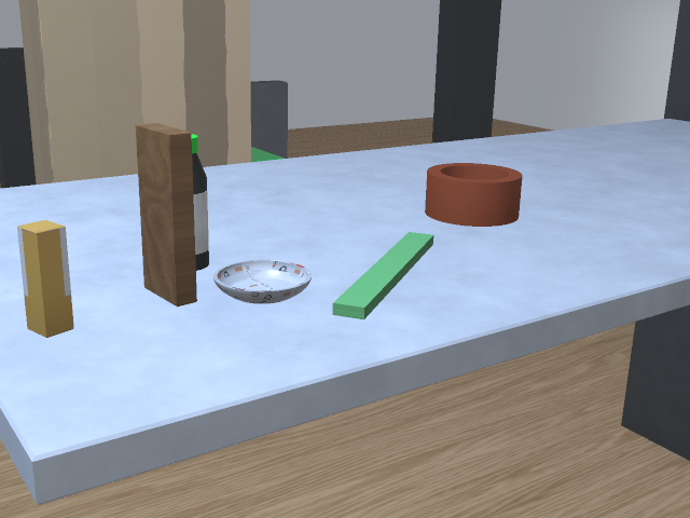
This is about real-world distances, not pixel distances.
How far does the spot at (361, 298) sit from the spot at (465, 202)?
280 mm
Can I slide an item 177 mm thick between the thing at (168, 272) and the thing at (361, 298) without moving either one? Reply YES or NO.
NO
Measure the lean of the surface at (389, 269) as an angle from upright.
90 degrees
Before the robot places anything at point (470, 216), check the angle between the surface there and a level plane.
90 degrees
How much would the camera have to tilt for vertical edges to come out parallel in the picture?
18 degrees
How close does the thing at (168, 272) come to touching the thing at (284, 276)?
16 mm
